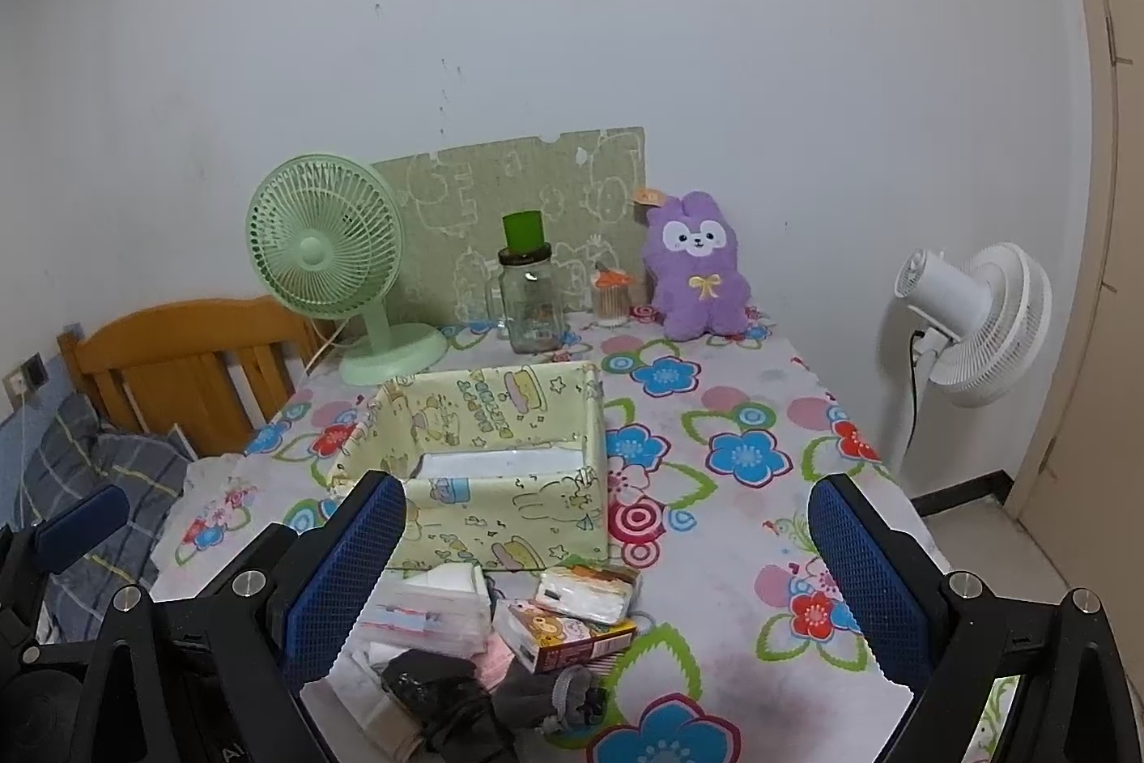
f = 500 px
<question>If a person looks straight into the lens, is the purple bunny toy on their left side relative to the green fan near column 324, row 228?</question>
<answer>yes</answer>
<question>Which half of the frame is the better place to drop a tool that must not touch the green fan near column 324, row 228, left or right?</question>
<answer>right</answer>
<question>Which sits closer to the frame's right border: the white fan near column 984, row 309 or the purple bunny toy?</question>
<answer>the white fan</answer>
